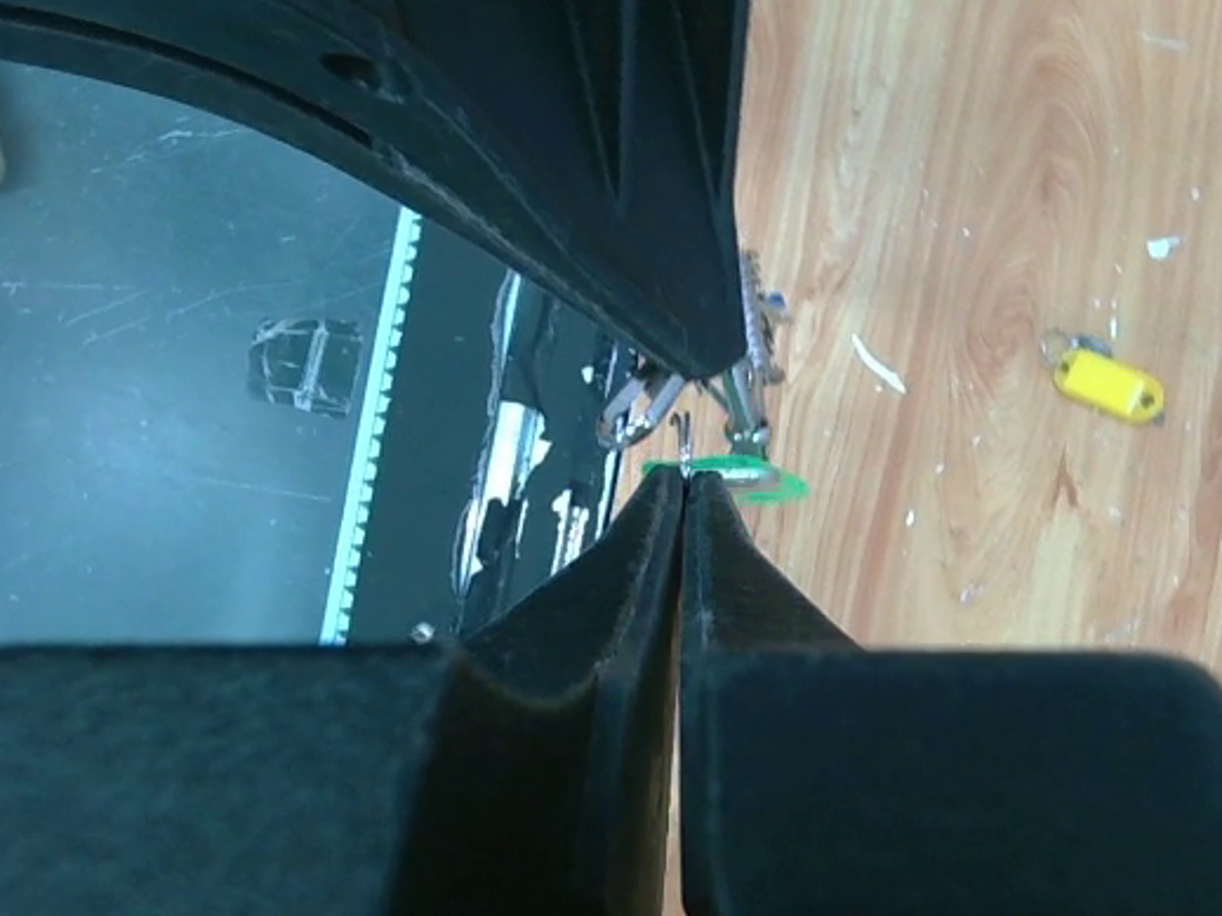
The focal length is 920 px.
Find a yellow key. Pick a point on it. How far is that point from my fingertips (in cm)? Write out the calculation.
Where the fingertips would meet: at (685, 494), depth ≈ 14.9 cm
Yellow key: at (1105, 385), depth ≈ 40.5 cm
Ahead = object depth − fingertip depth = 40.5 − 14.9 = 25.6 cm
Right of the fingertips ≈ 17.5 cm
Down from the fingertips ≈ -1.4 cm
Straight-line distance = √(ahead² + right² + down²) = √(25.6² + 17.5² + (-1.4)²) = 31.0 cm
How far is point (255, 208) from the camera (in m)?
0.460
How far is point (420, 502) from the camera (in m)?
0.446
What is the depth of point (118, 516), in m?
0.463
